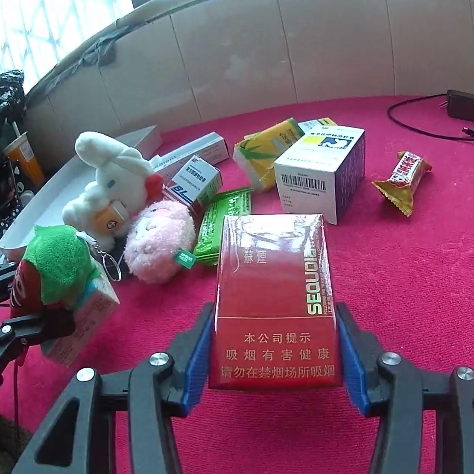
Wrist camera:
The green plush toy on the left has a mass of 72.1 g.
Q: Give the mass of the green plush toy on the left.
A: The green plush toy has a mass of 72.1 g.
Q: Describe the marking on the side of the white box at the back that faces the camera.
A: It has a black-and-white barcode printed on it.
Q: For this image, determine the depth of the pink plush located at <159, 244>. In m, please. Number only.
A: 0.179
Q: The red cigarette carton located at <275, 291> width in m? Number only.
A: 0.051
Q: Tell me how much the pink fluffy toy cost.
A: The photo doesn't show what the pink fluffy toy cost, so I can't tell.
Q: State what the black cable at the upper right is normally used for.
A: Carrying electrical power or signals
